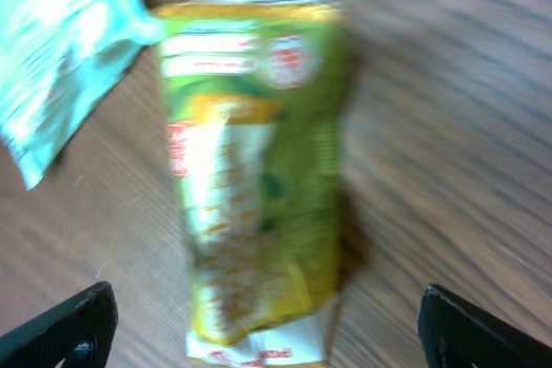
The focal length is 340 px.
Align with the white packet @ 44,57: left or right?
left
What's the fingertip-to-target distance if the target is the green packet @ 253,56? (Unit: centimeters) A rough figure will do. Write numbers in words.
seven centimetres
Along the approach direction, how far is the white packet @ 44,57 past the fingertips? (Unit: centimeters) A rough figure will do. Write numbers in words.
nine centimetres
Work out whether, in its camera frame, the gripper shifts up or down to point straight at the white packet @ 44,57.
up
